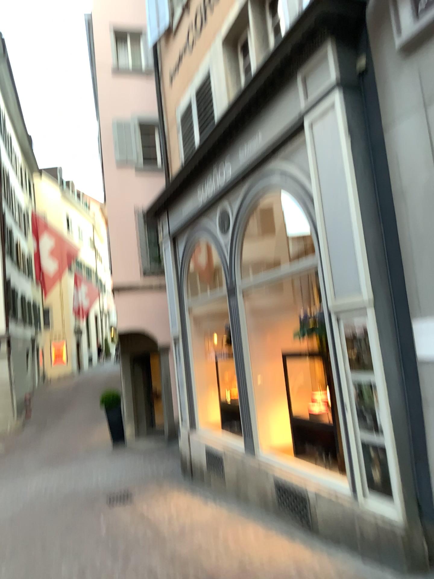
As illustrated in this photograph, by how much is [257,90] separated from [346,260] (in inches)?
77.2

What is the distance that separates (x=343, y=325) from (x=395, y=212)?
3.17 feet

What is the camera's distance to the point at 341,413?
12.8 feet

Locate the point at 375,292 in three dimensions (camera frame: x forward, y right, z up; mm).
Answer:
(3609, 1197, -64)

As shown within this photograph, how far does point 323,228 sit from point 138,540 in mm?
3468

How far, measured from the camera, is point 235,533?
4.59 m

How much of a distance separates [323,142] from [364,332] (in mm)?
1596

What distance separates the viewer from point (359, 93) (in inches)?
150

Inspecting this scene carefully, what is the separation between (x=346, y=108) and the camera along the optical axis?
3775 mm

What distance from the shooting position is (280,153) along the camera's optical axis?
4.64 meters

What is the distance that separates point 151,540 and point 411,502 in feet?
8.33

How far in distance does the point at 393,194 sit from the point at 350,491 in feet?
8.02

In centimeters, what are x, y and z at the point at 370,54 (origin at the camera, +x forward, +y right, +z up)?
(374, 121, 178)

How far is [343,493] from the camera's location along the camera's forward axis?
13.6ft

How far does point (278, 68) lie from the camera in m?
4.33

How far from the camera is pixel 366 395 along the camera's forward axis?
3.75 meters

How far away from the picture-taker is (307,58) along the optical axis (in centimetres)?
411

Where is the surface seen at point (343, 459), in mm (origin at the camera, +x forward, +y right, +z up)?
(4031, 1071, -1476)
